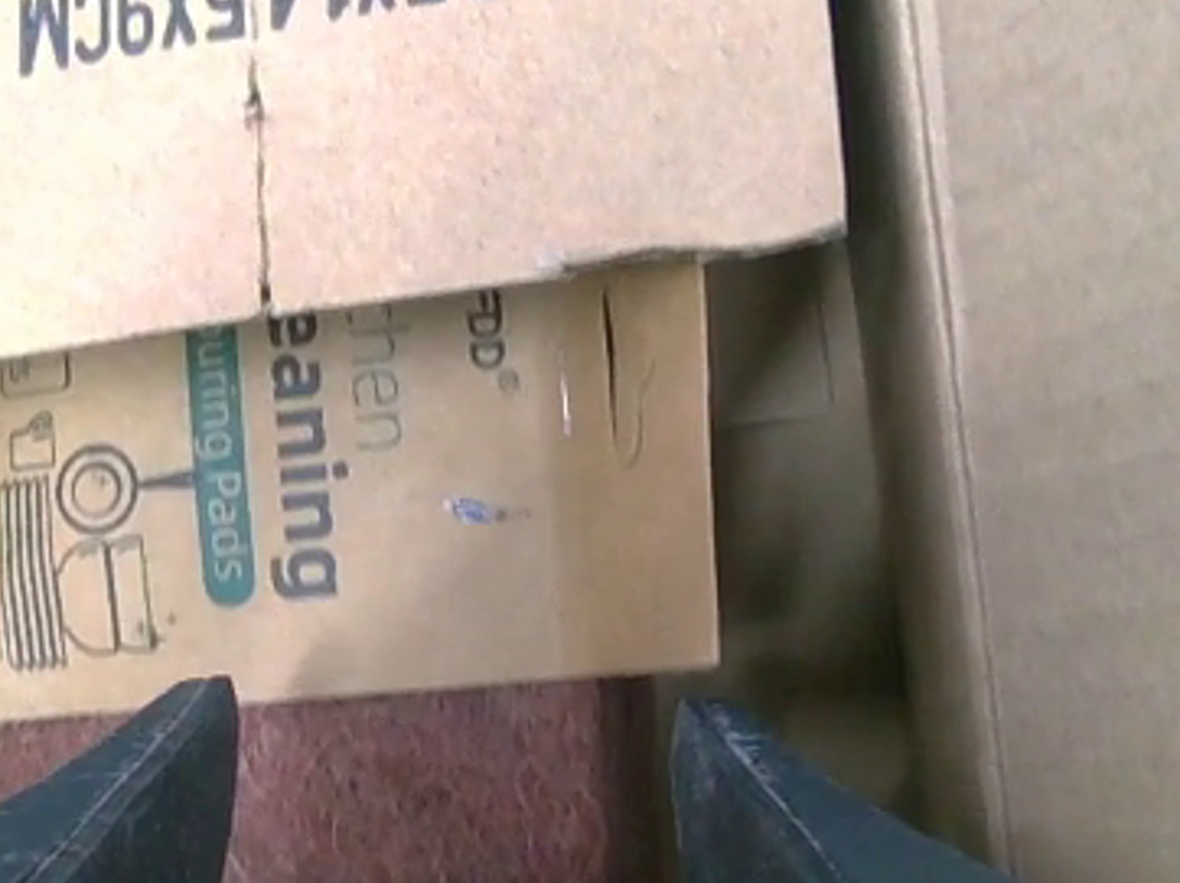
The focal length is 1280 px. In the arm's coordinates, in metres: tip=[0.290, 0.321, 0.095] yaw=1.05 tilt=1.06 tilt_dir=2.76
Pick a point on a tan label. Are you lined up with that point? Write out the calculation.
Tan label: pixel (516, 562)
Going straight down, the gripper lands at: (480, 736)
Error right in the picture ≈ 0.005 m
Error up in the picture ≈ 0.022 m
Picture right, in the arm's axes = (cos(yaw), sin(yaw)) = (cos(1.05), sin(1.05)) = (0.498, 0.867)
Picture up, in the arm's axes = (-sin(yaw), cos(yaw)) = (-0.867, 0.498)
Move = error right · picture right + error up · picture up = 0.005 · (0.498, 0.867) + 0.022 · (-0.867, 0.498) = (-0.017, 0.015) m
New position = tip + move = (0.290, 0.321) + (-0.017, 0.015) = (0.273, 0.336) m
Length of the move = √((-0.017)² + 0.015²) = 0.023 m
Lined up (within 0.02 m)? 0.023 ≥ 0.02, so no
